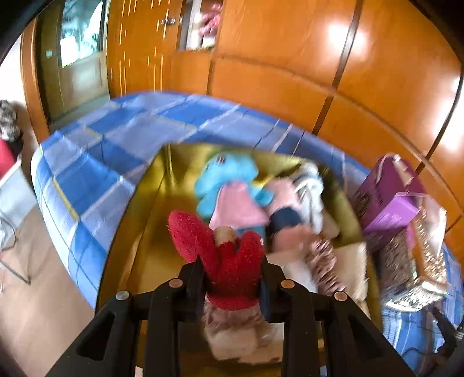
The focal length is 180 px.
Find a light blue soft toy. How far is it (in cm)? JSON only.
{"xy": [231, 170], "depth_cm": 20.4}
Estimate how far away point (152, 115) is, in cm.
40.3
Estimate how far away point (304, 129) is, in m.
0.48
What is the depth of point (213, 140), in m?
0.35
